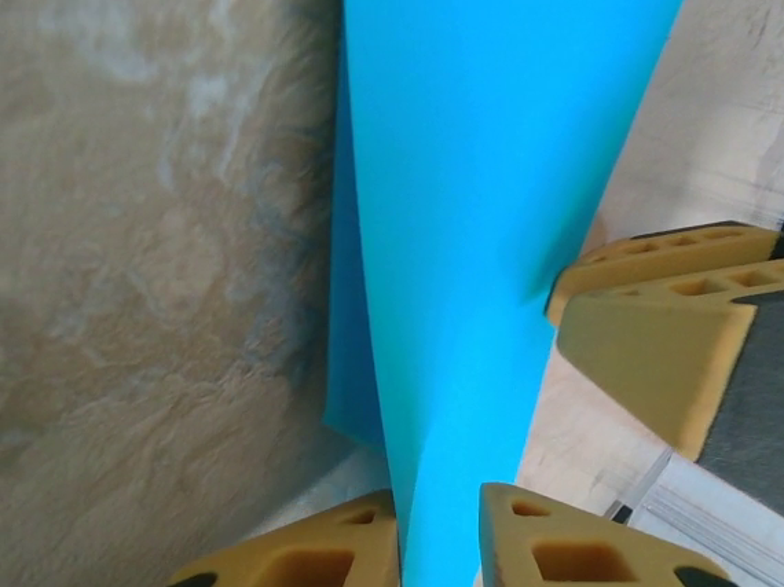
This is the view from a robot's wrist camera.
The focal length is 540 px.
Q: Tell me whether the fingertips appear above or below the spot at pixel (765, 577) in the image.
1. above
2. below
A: 1
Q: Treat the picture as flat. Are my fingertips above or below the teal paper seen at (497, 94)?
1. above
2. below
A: 2
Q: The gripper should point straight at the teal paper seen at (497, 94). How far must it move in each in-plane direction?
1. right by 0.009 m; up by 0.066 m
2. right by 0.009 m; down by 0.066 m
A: 1
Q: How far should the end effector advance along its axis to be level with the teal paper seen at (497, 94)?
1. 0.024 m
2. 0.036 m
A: 1
